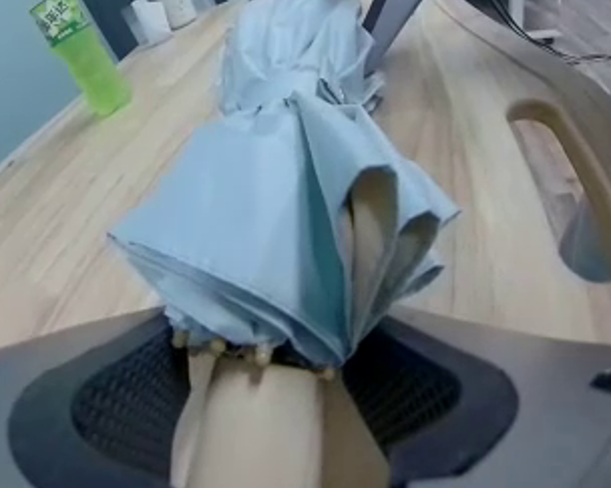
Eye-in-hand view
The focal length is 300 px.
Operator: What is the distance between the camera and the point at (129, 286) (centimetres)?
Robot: 16 cm.
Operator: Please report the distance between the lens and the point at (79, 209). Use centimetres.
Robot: 22 cm.
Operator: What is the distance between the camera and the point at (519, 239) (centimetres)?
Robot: 12 cm.
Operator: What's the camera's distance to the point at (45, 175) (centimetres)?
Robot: 29 cm.
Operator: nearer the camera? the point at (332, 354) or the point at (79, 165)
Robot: The point at (332, 354).
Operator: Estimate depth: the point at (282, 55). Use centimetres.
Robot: 12 cm.
